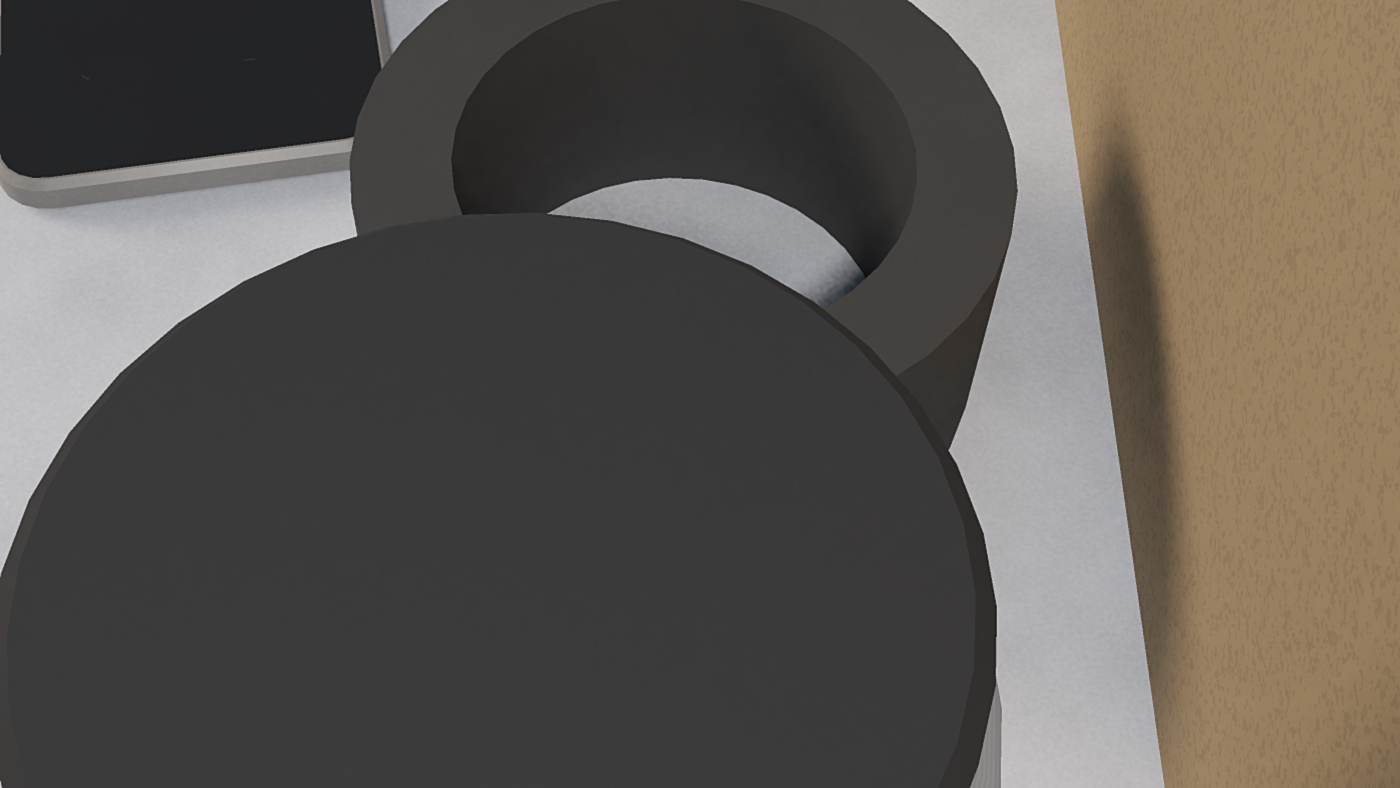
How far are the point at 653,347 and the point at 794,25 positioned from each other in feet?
0.57

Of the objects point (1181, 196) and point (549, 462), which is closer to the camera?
point (549, 462)

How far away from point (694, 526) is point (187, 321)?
0.156 feet

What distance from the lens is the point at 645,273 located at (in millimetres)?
159

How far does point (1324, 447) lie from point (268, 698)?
0.14 m

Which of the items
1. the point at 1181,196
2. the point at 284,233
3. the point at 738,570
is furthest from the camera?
the point at 284,233

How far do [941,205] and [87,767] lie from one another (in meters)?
0.19

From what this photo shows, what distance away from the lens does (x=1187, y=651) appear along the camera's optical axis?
277 mm

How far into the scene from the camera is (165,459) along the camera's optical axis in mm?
146

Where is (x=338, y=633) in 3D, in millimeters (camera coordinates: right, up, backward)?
(-27, -18, -138)

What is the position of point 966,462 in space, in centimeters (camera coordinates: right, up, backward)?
(4.7, -1.2, -32.1)

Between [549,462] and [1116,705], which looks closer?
[549,462]

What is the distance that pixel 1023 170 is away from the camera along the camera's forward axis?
0.36 meters

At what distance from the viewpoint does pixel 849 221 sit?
0.34m

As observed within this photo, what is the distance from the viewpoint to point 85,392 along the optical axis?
32.4 centimetres

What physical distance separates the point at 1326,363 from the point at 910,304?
0.07 m

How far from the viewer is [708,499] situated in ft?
0.48

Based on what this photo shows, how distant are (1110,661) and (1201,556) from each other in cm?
3.5

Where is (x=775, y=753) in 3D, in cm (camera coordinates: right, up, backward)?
(0.6, -2.6, -13.3)

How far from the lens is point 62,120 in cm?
35.0

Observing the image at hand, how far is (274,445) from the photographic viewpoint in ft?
0.48

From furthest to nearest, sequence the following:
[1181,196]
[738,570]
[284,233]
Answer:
[284,233]
[1181,196]
[738,570]
